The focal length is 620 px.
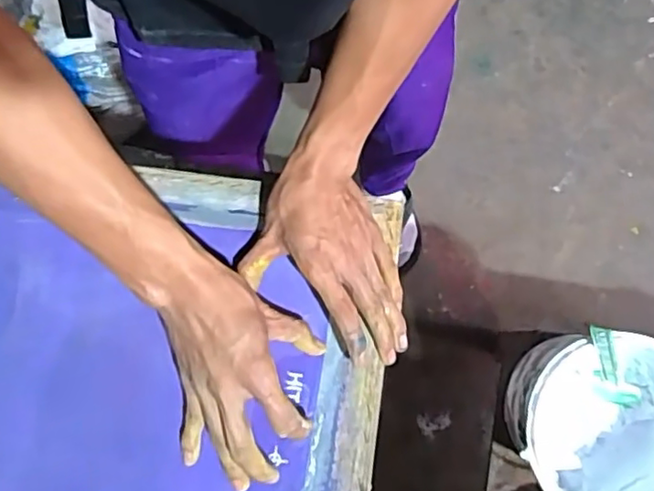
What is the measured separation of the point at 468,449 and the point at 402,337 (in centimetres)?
85.5

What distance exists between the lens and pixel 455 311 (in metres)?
1.349

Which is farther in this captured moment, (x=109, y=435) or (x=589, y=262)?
(x=589, y=262)

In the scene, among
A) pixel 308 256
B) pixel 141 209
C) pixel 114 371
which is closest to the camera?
pixel 141 209

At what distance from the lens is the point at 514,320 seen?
1.307 metres

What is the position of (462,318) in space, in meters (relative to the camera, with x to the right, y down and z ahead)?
(0.301, 0.157, 1.341)

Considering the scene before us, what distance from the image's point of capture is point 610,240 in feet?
4.333

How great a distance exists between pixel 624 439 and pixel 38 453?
633mm

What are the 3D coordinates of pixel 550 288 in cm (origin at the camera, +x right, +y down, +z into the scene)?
(49.1, 9.3, 131.5)

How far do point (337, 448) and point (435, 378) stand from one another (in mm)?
862

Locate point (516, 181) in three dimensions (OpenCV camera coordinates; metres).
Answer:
(0.430, -0.145, 1.352)

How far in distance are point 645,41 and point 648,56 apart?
4.0 cm

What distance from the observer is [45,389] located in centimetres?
55.1

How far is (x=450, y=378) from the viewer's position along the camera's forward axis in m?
1.321

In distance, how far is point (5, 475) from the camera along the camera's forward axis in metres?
0.533

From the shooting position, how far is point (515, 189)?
1.349 metres

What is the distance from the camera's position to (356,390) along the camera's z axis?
1.694ft

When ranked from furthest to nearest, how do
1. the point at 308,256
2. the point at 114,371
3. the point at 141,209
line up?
the point at 114,371 > the point at 308,256 > the point at 141,209

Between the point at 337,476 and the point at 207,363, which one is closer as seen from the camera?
the point at 207,363

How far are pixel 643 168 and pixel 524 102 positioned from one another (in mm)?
305

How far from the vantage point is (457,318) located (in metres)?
1.344

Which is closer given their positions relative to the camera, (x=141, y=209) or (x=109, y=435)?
(x=141, y=209)

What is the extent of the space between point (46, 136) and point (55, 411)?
257 millimetres
